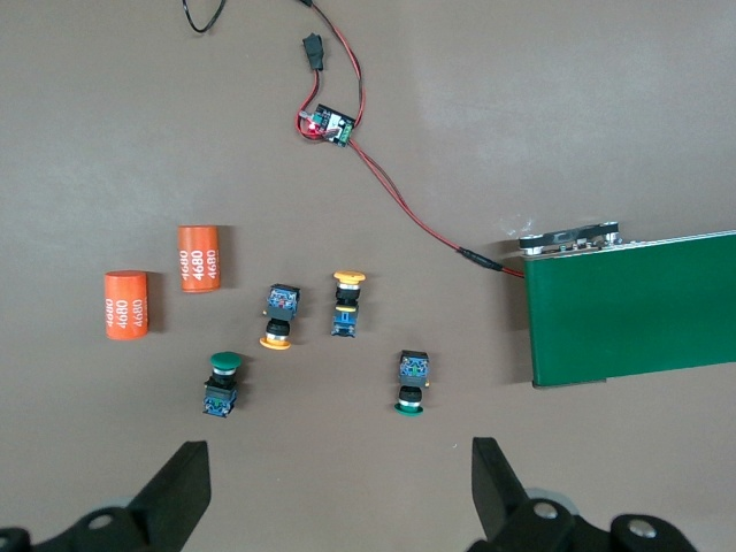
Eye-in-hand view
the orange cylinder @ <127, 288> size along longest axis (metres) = 0.09
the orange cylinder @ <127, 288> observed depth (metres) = 0.54
